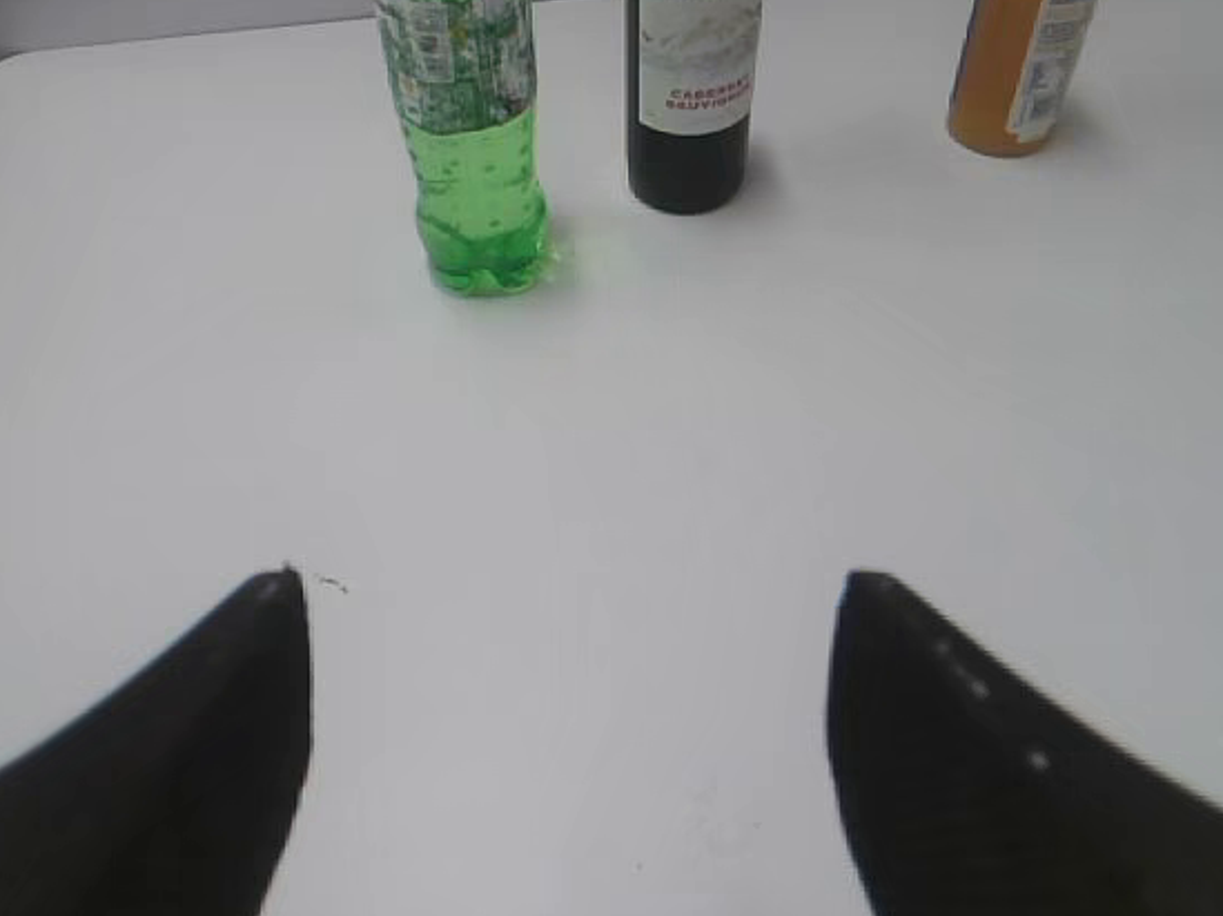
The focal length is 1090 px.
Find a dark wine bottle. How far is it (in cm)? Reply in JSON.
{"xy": [691, 36], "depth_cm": 46.4}
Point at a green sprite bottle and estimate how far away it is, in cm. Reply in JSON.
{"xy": [457, 72], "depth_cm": 41.8}
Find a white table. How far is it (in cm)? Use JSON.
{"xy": [564, 462], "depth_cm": 44.3}
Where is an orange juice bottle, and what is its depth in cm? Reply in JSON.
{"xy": [1036, 3], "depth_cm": 49.4}
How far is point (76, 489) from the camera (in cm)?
44.3
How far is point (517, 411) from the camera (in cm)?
46.2
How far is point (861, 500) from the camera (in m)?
0.424
